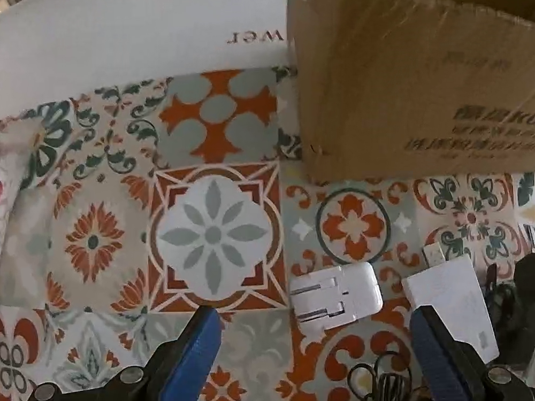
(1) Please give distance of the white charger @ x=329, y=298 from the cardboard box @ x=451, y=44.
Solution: Around 4.9 in.
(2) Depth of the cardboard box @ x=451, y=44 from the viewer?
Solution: Around 3.8 in.
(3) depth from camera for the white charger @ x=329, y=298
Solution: Around 6.3 in.
